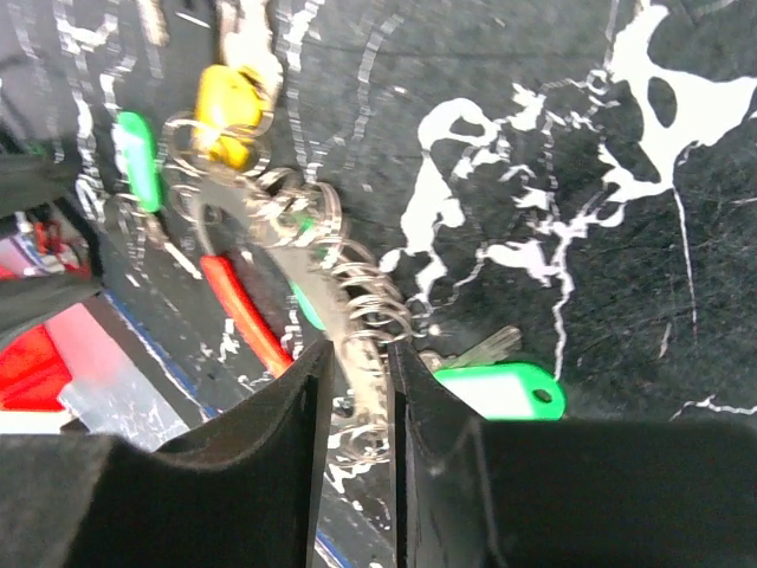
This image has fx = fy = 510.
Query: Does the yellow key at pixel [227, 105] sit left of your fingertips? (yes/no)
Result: Yes
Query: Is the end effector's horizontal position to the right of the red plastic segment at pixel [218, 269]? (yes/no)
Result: Yes
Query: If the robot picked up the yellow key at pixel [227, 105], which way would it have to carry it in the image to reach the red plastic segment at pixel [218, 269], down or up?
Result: Down
